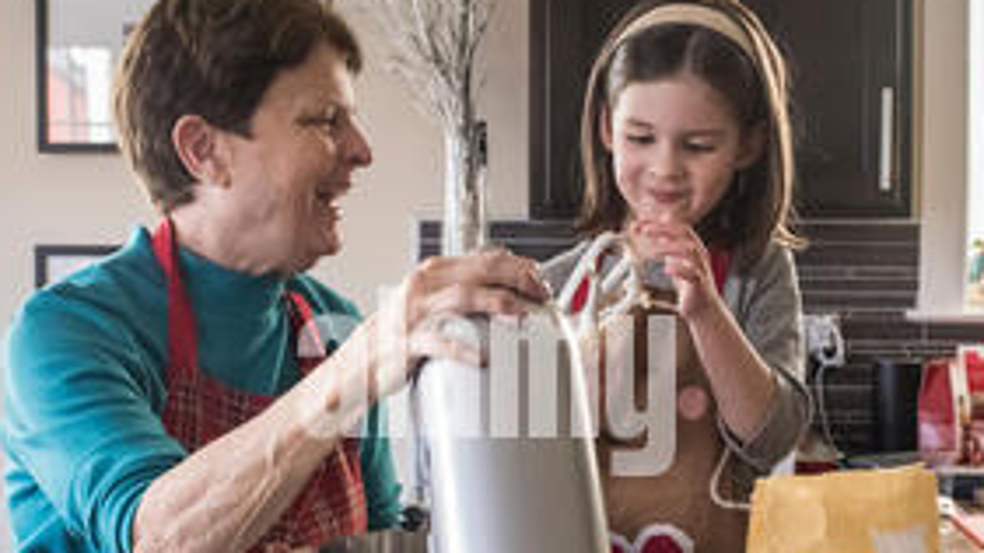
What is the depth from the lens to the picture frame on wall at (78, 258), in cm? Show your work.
Opposite edges: (32, 251), (117, 250)
Real size across the view ≈ 17.0 cm
Size in pixels = √((117 - 32)² + (251 - 250)²) = 85 px
Focal length ≈ 1580 px
Distance = focal length · real size / size in pixels = 1580 · 17.0 / 85 = 316.0 cm
